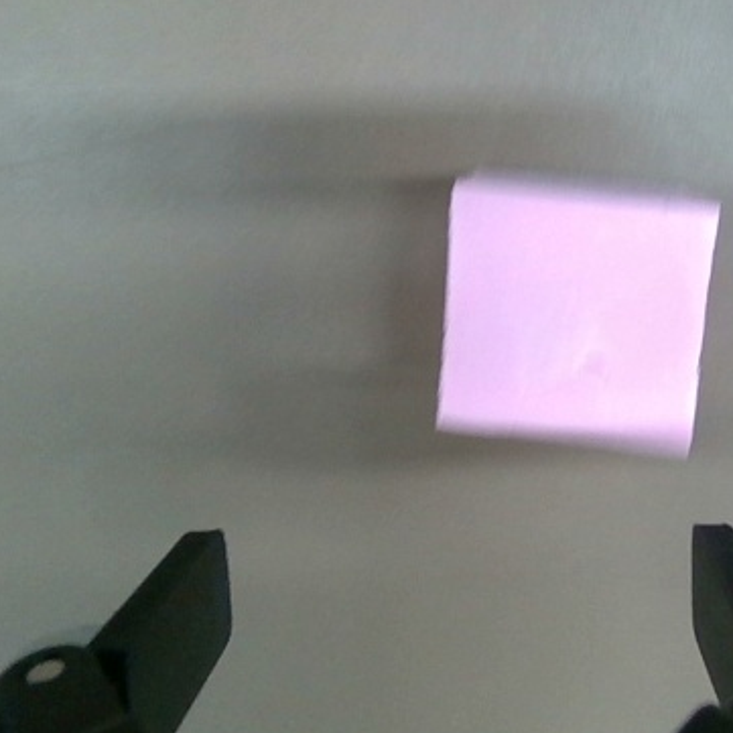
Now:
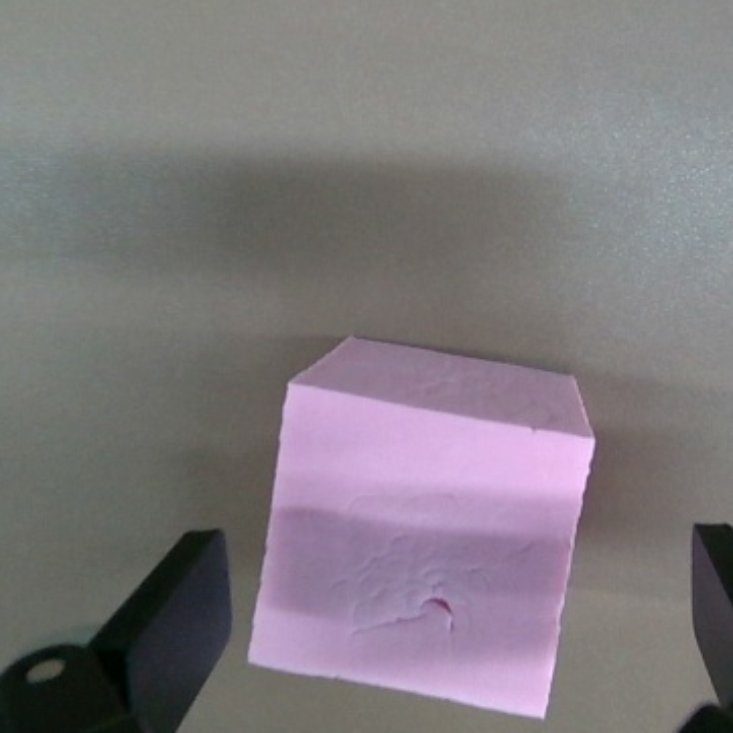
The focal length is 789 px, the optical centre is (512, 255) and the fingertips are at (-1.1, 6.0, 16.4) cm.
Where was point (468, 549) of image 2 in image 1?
[617, 309]
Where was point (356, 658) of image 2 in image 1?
[531, 404]
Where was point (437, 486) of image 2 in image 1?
[587, 259]
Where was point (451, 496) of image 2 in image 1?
[600, 266]
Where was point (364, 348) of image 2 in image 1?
[498, 169]
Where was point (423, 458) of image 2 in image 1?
[573, 238]
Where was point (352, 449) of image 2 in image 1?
[512, 236]
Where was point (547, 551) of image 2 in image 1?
[684, 307]
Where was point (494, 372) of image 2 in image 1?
[614, 180]
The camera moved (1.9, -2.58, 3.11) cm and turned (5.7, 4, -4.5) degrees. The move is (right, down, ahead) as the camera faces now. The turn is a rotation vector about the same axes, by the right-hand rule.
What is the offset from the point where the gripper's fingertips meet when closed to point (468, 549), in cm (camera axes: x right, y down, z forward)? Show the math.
Match in image 1: (617, 309)
Lens distortion: small
With the camera's turn undone = (617, 309) rotated by (-5.7, -4, 4.5) degrees = (555, 394)
Disparity in y = 394 − 549 = -155 px
Pixels from centre = 394 − 255 = 139 px
Depth = (focal length × move down − pixels from centre × move ahead) / disparity = (789 × (-2.58) − 139 × 3.11) / (-155) = (-2035.62 − 432.29) / (-155) = -2467.91 / (-155) = 15.9 cm
Right of the camera = (x − centre x) × depth / focal length = (468 − 512) × 15.9 / 789 = -0.9 cm
Down from the camera = (y − centre y) × depth / focal length = (549 − 255) × 15.9 / 789 = 5.9 cm
From the fingertips = (right, down, depth) − fingertips = (-0.9, 5.9, 15.9) − (-1.1, 6.0, 16.4) = (0.2, -0.1, -0.5) cm
Between the fingers? yes
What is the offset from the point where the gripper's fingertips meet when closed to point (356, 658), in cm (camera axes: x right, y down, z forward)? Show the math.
Match in image 1: (531, 404)
Lens distortion: small
With the camera's turn undone = (531, 404) rotated by (-5.7, -4, 4.5) degrees = (460, 486)
Disparity in y = 486 − 658 = -172 px
Pixels from centre = 486 − 255 = 231 px
Depth = (focal length × move down − pixels from centre × move ahead) / disparity = (789 × (-2.58) − 231 × 3.11) / (-172) = (-2035.62 − 718.41) / (-172) = -2754.03 / (-172) = 16.0 cm
Right of the camera = (x − centre x) × depth / focal length = (356 − 512) × 16.0 / 789 = -3.2 cm
Down from the camera = (y − centre y) × depth / focal length = (658 − 255) × 16.0 / 789 = 8.2 cm
From the fingertips = (right, down, depth) − fingertips = (-3.2, 8.2, 16.0) − (-1.1, 6.0, 16.4) = (-2.1, 2.2, -0.4) cm
Between the fingers? no
